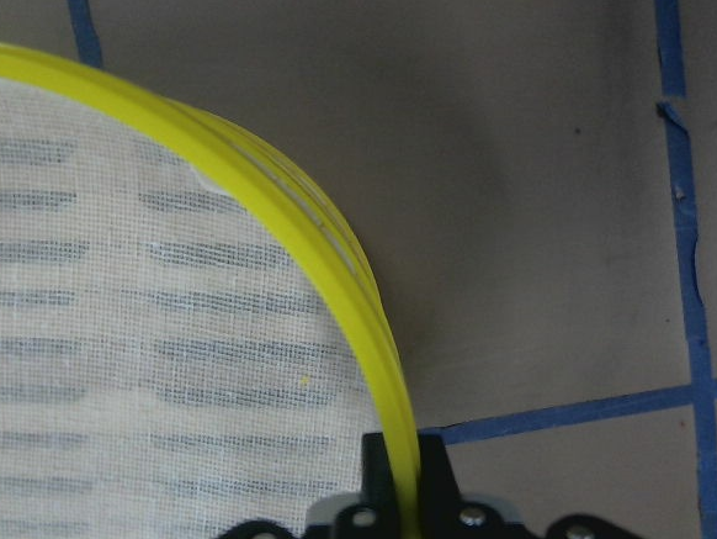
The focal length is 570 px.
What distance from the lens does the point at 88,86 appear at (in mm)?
112

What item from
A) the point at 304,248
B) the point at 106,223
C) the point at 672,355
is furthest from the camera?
the point at 672,355

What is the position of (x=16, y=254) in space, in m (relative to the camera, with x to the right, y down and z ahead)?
(-0.098, -0.004, 0.164)

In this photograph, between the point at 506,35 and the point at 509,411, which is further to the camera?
the point at 509,411

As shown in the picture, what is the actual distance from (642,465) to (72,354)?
0.816ft

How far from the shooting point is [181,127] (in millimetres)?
123

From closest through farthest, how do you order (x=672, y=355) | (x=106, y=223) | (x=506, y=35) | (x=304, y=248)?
(x=304, y=248)
(x=106, y=223)
(x=506, y=35)
(x=672, y=355)

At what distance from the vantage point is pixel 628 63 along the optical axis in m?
0.242

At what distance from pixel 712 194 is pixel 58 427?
271mm

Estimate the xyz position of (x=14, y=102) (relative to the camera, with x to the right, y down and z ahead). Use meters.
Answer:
(-0.089, -0.043, 0.147)

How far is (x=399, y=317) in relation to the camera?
0.258 meters

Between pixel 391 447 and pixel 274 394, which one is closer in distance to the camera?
pixel 391 447

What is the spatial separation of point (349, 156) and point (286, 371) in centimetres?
11.4

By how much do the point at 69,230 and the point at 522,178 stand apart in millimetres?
179

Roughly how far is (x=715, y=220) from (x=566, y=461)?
0.420 feet

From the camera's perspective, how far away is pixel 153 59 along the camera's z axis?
0.242m

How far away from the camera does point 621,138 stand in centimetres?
24.7

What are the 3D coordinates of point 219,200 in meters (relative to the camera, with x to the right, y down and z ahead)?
(-0.038, -0.019, 0.157)

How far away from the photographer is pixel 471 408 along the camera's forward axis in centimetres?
26.5

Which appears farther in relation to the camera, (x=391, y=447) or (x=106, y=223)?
(x=106, y=223)

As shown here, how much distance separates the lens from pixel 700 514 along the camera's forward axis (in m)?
0.273

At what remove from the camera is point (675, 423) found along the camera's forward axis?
0.873ft

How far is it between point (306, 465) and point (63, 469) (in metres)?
0.077
